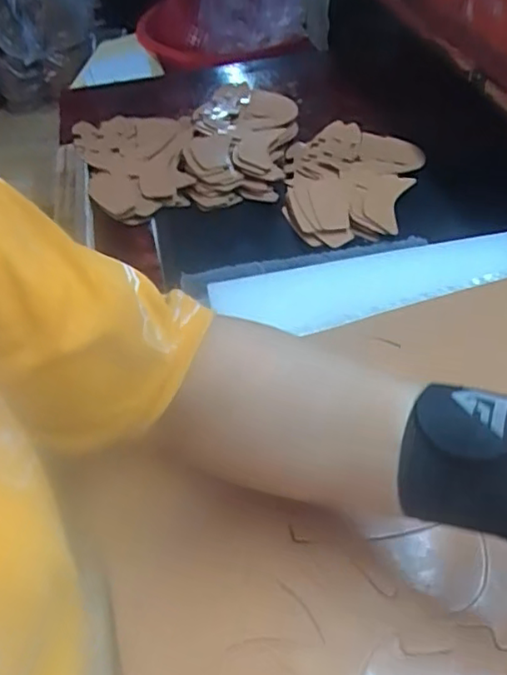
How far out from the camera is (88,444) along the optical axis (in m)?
0.31

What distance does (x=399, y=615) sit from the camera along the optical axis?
30.3 centimetres

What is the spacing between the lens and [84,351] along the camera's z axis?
10.74 inches

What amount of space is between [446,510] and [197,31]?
1172 millimetres

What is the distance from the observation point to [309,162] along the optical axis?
2.265 ft

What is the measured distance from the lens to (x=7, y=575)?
0.22m

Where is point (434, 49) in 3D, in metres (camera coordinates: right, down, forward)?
(0.188, -0.300, 0.641)

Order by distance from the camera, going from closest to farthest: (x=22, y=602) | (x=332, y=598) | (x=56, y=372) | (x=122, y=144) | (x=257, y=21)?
(x=22, y=602) < (x=56, y=372) < (x=332, y=598) < (x=122, y=144) < (x=257, y=21)

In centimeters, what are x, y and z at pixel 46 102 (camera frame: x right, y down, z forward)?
(-44.3, -50.3, 132.9)

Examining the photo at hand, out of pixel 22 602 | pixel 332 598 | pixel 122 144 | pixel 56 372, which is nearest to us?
pixel 22 602

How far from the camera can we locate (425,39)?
641mm

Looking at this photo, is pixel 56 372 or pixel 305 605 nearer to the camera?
pixel 56 372

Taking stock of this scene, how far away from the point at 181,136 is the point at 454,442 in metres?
0.59

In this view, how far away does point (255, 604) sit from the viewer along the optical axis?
31.8cm

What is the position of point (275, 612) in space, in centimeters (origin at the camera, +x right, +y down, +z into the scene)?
(1.1, 14.0, 31.3)

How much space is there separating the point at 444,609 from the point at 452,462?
0.11 m

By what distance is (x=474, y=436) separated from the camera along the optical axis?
9.29 inches

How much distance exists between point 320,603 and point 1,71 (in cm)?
131.3

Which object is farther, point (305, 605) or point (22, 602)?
point (305, 605)

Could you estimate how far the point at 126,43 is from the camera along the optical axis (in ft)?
4.30

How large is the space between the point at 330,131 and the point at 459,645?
581 millimetres

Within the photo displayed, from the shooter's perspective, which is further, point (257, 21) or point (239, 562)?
point (257, 21)

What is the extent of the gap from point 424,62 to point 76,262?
0.55m
